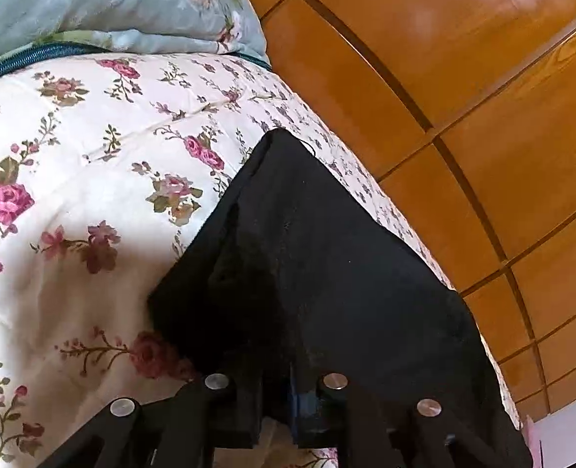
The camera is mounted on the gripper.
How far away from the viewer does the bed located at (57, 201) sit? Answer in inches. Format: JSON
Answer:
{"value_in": 3.2}
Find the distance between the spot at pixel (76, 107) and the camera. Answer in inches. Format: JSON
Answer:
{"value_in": 4.2}
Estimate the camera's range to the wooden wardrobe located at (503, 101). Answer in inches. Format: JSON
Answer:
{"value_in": 17.7}
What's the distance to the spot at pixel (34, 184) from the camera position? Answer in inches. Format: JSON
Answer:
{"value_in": 3.1}
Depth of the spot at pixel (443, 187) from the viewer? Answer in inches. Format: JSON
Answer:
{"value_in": 22.2}
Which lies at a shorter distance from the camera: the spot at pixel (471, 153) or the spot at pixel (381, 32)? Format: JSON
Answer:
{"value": "spot at pixel (381, 32)"}
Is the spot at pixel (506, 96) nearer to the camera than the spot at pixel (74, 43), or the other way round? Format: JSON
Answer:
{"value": "spot at pixel (74, 43)"}
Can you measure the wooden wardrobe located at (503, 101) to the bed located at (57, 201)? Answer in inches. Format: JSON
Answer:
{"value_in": 26.5}
